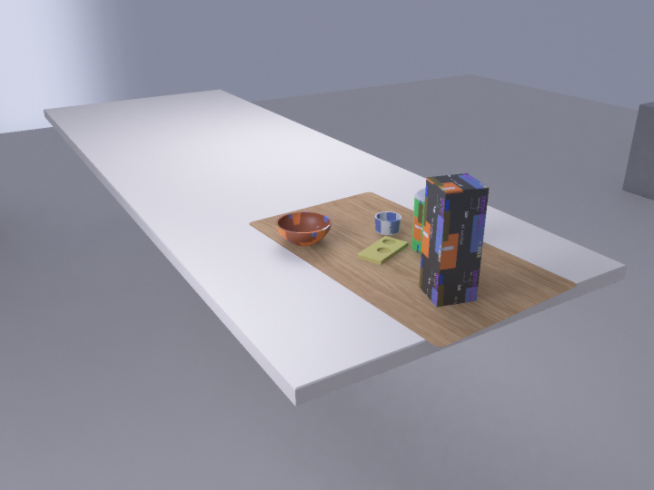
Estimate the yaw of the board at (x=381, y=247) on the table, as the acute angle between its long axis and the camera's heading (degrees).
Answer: 36
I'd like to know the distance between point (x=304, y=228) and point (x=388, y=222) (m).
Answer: 0.162
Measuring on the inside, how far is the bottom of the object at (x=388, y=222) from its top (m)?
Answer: 0.025
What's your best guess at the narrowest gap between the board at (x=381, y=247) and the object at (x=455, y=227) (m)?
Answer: 0.099
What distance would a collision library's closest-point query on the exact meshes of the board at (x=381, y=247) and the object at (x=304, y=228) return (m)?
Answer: 0.074
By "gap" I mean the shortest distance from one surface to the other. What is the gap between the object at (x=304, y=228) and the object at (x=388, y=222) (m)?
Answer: 0.095
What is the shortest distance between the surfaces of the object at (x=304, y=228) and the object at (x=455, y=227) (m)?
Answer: 0.214
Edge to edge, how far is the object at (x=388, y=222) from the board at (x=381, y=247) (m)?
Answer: 0.022
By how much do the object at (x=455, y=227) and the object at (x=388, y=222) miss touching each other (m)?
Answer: 0.210
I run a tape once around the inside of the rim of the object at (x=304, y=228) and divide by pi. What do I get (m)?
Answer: 0.097
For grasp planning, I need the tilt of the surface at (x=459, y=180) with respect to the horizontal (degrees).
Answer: 0
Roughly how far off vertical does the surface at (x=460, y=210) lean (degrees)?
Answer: 0
